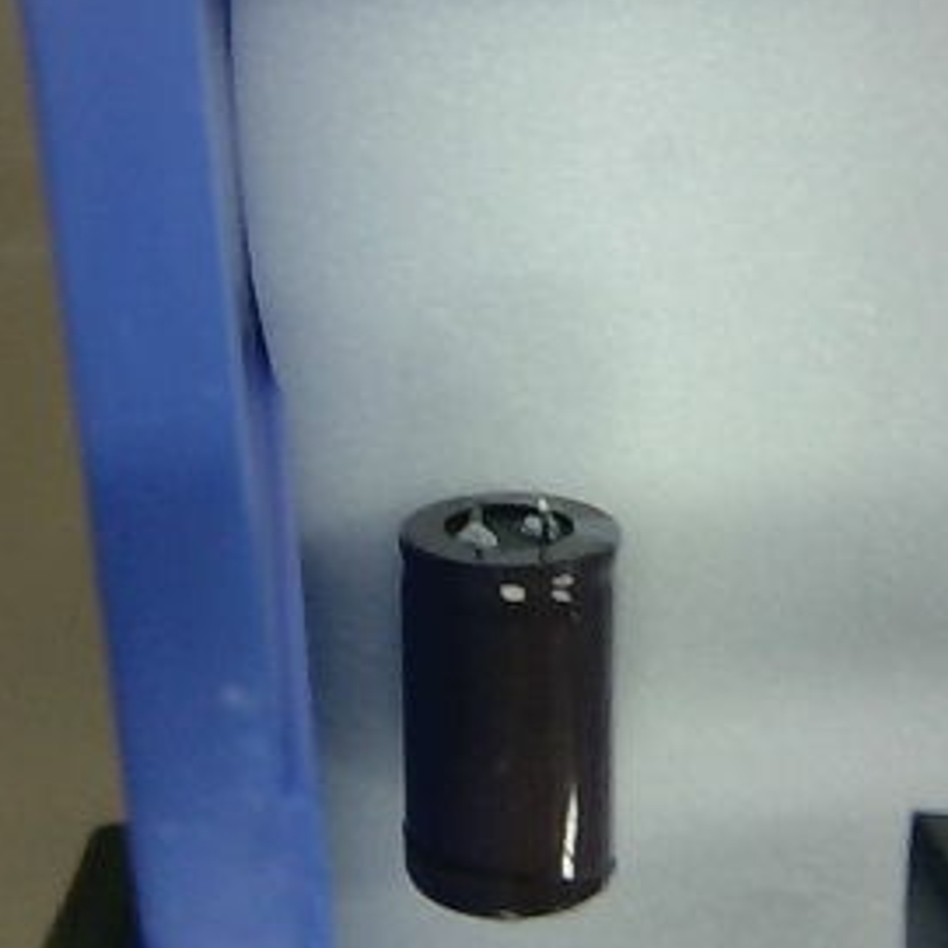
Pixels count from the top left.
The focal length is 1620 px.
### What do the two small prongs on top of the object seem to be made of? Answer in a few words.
Shiny metal

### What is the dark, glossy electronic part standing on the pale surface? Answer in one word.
Capacitor

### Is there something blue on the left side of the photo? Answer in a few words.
Yes, a long blue bar

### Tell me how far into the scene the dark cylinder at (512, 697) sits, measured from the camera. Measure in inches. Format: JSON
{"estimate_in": 8.6}

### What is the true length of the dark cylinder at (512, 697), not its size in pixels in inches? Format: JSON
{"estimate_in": 2.3}

